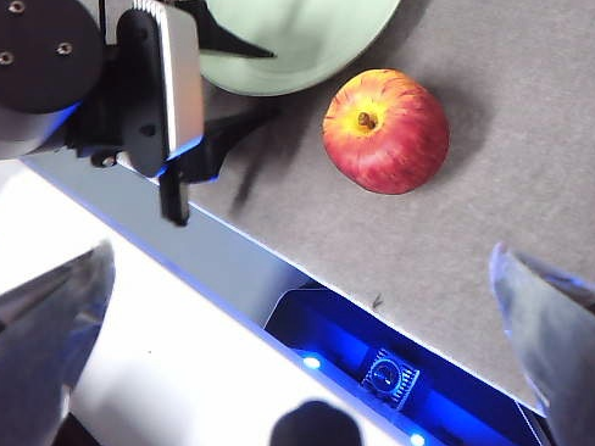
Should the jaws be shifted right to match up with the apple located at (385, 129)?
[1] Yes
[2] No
1
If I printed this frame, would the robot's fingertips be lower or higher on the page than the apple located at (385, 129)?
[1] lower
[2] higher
1
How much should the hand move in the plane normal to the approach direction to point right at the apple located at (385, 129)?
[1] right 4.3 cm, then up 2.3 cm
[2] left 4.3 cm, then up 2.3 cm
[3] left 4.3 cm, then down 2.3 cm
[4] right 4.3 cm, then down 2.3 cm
4
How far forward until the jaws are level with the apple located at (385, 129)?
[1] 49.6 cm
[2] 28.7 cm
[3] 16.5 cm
3
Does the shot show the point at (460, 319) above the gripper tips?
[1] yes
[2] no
2
